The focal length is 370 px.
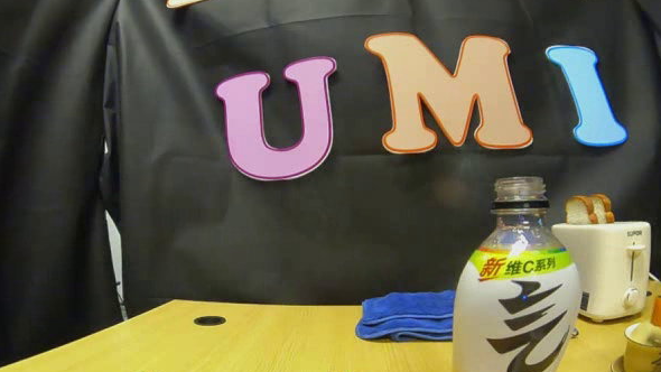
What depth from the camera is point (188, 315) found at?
595 millimetres

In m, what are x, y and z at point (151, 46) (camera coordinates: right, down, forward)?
(-0.497, -0.490, 0.899)

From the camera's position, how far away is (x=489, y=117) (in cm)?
77.7

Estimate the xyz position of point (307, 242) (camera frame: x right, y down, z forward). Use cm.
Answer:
(-5.1, 14.8, 81.8)

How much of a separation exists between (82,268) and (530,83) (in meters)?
1.225

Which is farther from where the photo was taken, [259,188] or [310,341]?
[259,188]

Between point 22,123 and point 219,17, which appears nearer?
point 22,123

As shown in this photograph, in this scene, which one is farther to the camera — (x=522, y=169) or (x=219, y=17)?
(x=219, y=17)

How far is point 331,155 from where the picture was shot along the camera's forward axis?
0.821 metres

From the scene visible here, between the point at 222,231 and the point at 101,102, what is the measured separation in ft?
1.801

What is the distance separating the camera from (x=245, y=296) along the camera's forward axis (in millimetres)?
802

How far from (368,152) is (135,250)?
0.620 m

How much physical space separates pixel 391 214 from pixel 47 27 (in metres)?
1.042

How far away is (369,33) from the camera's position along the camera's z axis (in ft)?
2.713

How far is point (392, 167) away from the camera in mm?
798

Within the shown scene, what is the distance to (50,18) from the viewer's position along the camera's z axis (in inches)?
26.07

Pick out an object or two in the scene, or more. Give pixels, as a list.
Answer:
- bottle [515,307]

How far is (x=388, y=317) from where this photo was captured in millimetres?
499
